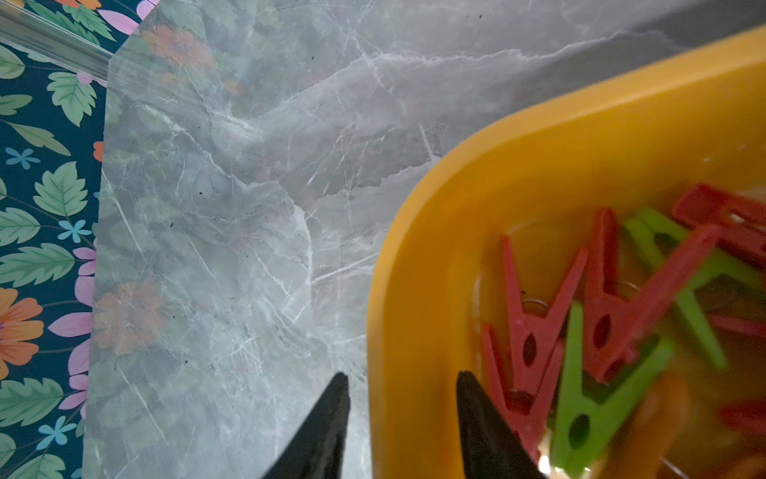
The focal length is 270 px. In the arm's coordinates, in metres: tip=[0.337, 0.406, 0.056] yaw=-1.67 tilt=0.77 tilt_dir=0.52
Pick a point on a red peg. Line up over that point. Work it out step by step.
Red peg: at (620, 321)
Spot straight below the gripper: (393, 387)
Gap right in the picture ≈ 0.070 m
Gap up in the picture ≈ 0.022 m
Picture right, in the arm's axes = (cos(yaw), sin(yaw)) = (cos(-1.67), sin(-1.67)) = (-0.099, -0.995)
Picture up, in the arm's axes = (-sin(yaw), cos(yaw)) = (0.995, -0.099)
Move = gap right × picture right + gap up × picture up = 0.070 × (-0.099, -0.995) + 0.022 × (0.995, -0.099) = (0.015, -0.072) m
Target = tip + move = (0.337, 0.406) + (0.015, -0.072) = (0.352, 0.334) m
Distance to move = √(0.015² + (-0.072)²) = 0.074 m
Lined up already (within 0.02 m)? 0.074 ≥ 0.02, so no
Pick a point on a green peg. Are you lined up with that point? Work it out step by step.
Green peg: at (591, 414)
Spot straight below the gripper: (393, 387)
Gap right in the picture ≈ 0.060 m
Gap up in the picture ≈ -0.007 m
Picture right, in the arm's axes = (cos(yaw), sin(yaw)) = (cos(-1.67), sin(-1.67)) = (-0.099, -0.995)
Picture up, in the arm's axes = (-sin(yaw), cos(yaw)) = (0.995, -0.099)
Move = gap right × picture right + gap up × picture up = 0.060 × (-0.099, -0.995) + (-0.007) × (0.995, -0.099) = (-0.013, -0.059) m
Target = tip + move = (0.337, 0.406) + (-0.013, -0.059) = (0.324, 0.347) m
Distance to move = √((-0.013)² + (-0.059)²) = 0.060 m
Lined up (within 0.02 m)? 0.060 ≥ 0.02, so no
